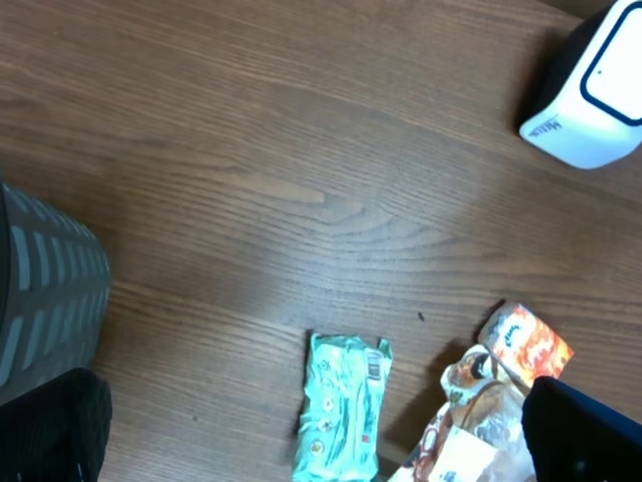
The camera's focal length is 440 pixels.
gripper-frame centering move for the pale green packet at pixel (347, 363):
Right by 3.0 centimetres, down by 18.2 centimetres.
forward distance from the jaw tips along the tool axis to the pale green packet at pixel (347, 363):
21.5 centimetres.
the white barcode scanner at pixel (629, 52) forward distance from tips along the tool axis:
32.1 centimetres.
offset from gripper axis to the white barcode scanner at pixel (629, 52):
Right by 26.4 centimetres, up by 5.6 centimetres.
